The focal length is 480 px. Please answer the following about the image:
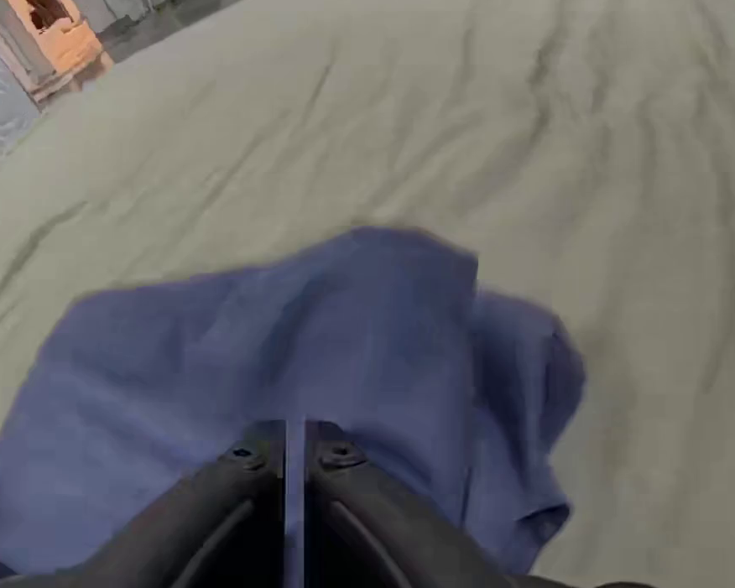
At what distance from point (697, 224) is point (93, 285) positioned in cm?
38.5

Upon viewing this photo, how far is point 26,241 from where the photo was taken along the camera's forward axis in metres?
0.445

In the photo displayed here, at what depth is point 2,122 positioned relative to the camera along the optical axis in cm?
209.7

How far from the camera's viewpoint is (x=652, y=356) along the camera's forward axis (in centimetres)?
15.9

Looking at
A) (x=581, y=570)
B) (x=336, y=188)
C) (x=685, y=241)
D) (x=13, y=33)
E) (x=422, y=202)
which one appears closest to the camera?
(x=581, y=570)

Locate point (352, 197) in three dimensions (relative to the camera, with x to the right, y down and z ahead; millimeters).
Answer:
(-8, -58, 282)

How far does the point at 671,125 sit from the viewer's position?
224 millimetres

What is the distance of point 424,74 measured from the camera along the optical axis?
356 mm

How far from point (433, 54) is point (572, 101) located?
0.509ft

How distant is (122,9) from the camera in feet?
17.509

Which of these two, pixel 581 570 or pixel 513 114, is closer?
pixel 581 570

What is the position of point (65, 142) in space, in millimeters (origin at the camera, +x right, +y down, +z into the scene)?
(-540, -263, 703)

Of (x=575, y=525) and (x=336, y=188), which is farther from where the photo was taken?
(x=336, y=188)

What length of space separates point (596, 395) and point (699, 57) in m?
0.255

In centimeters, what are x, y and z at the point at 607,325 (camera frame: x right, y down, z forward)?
(9.4, 1.5, 17.4)

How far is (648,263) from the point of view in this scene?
0.182 meters

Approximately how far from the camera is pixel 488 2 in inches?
16.33

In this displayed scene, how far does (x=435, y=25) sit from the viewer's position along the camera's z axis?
1.367ft

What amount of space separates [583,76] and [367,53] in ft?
0.749

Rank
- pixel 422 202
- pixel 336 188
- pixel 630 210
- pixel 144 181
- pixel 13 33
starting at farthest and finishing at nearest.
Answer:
pixel 13 33, pixel 144 181, pixel 336 188, pixel 422 202, pixel 630 210

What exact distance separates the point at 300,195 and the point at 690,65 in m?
0.281

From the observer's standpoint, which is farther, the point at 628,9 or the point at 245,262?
the point at 628,9

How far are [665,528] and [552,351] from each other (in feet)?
0.234
